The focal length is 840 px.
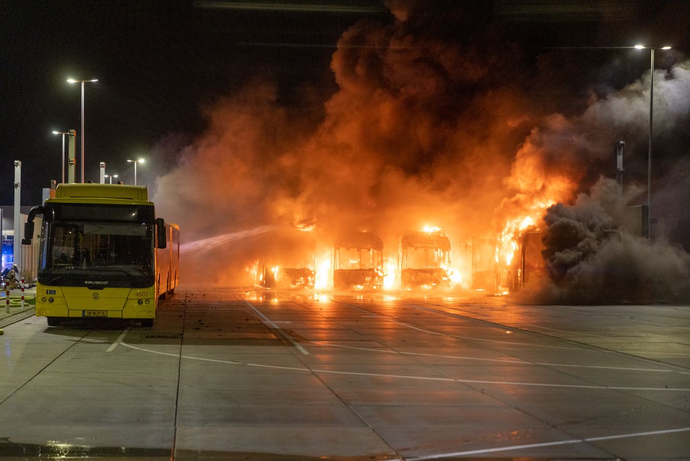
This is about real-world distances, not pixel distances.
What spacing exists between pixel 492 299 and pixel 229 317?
14.2 metres

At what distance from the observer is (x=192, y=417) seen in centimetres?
888

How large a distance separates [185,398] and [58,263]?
998cm

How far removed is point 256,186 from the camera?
58500mm

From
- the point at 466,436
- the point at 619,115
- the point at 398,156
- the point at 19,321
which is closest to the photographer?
the point at 466,436

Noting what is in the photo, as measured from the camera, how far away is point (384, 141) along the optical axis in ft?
161

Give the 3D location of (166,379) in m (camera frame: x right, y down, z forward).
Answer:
(-2.45, 2.05, 11.52)

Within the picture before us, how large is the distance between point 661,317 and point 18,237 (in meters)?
26.3

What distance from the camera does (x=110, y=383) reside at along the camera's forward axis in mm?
11117

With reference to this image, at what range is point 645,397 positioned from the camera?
10.6 meters

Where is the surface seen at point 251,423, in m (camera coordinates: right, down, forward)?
(-0.96, 1.97, 8.58)

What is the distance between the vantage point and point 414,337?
18.6 metres

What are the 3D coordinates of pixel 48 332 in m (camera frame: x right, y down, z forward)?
(-6.57, 2.26, 18.59)

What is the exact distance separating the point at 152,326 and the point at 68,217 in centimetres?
339

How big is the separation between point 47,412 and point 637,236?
97.2ft

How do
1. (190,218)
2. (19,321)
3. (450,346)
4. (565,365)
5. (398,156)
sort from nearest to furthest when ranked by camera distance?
(565,365)
(450,346)
(19,321)
(398,156)
(190,218)

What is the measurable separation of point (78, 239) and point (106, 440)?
40.0 feet

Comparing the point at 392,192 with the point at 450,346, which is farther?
the point at 392,192

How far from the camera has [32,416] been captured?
8.74 m

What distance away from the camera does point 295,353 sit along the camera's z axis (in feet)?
49.4

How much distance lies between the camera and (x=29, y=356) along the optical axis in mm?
14180

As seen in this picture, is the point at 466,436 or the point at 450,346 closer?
the point at 466,436

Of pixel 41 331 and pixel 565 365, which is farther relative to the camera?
pixel 41 331
